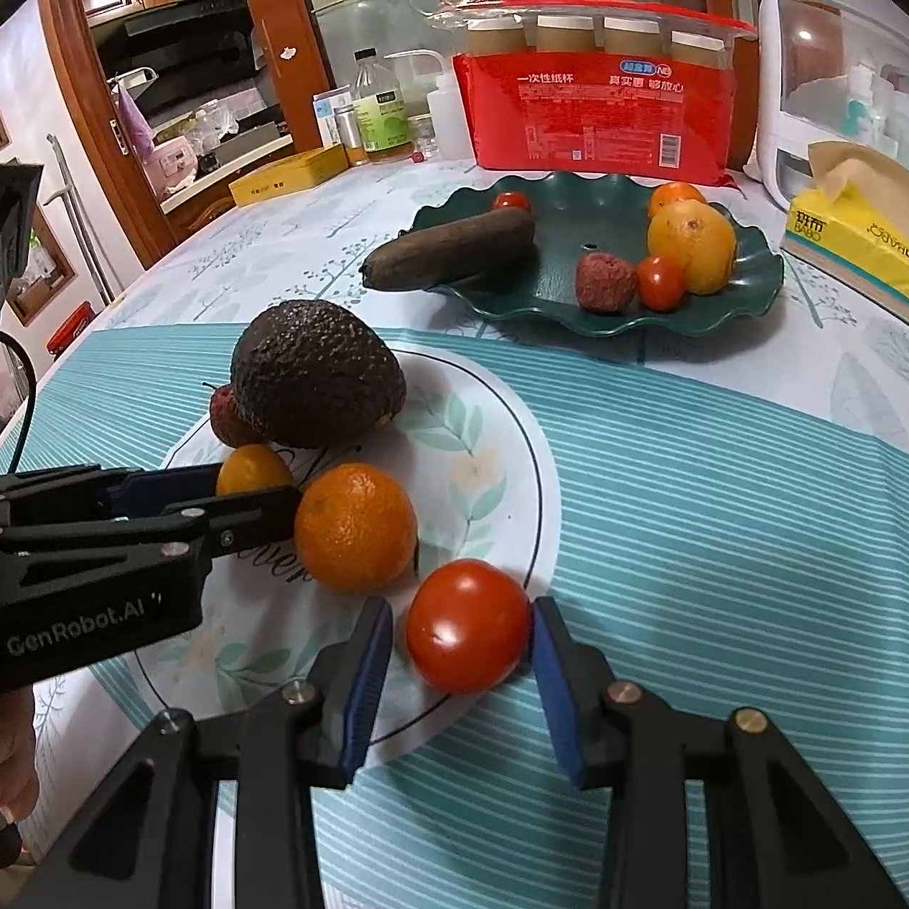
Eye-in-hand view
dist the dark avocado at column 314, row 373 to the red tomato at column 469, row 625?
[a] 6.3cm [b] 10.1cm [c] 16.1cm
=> b
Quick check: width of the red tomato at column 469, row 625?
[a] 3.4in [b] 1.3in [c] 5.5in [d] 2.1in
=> b
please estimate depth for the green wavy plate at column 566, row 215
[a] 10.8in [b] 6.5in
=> a
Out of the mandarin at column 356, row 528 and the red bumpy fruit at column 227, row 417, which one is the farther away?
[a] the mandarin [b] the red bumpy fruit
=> b
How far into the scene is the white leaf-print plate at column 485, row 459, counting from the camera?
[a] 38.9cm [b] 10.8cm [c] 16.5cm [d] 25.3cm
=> c
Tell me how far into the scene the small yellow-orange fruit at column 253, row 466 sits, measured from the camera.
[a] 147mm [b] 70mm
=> a
